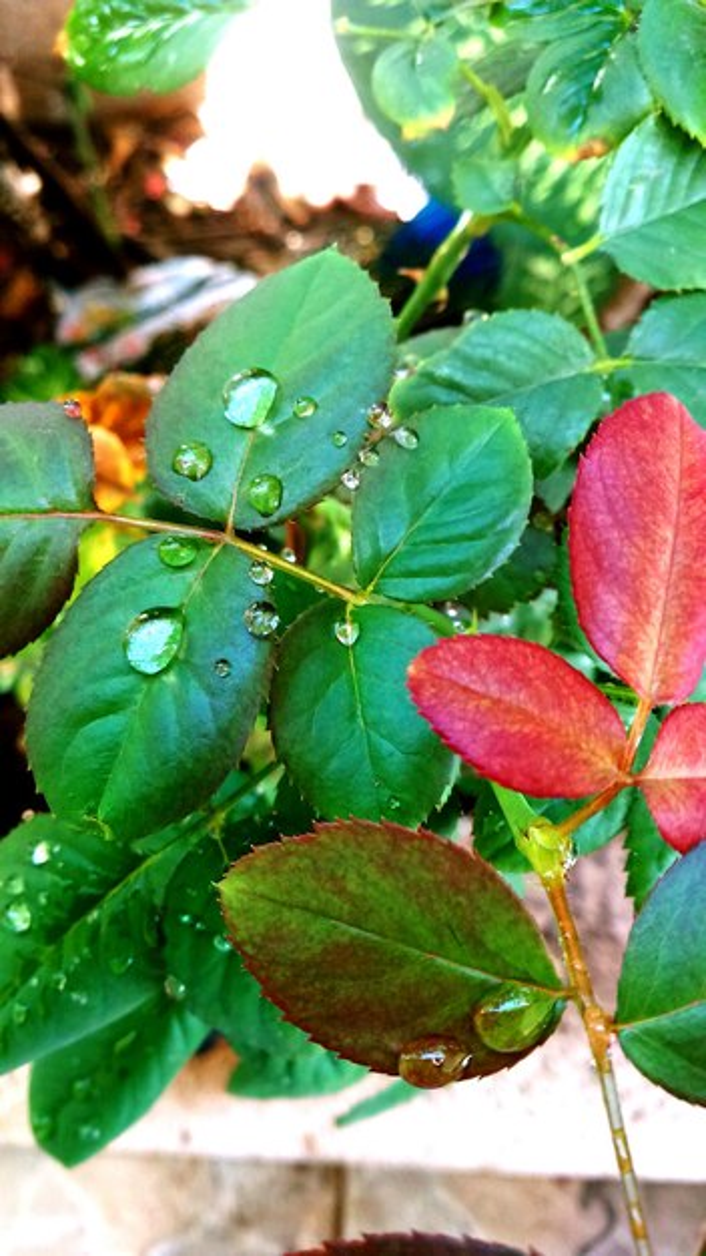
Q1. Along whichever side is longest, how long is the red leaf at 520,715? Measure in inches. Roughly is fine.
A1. 1

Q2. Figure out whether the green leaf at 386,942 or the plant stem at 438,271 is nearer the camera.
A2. green leaf

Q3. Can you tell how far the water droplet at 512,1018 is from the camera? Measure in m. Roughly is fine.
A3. 0.22

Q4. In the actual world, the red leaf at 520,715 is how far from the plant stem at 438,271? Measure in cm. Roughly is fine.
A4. 16

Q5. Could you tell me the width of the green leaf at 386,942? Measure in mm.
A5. 29

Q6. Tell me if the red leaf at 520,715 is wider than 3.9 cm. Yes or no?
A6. No.

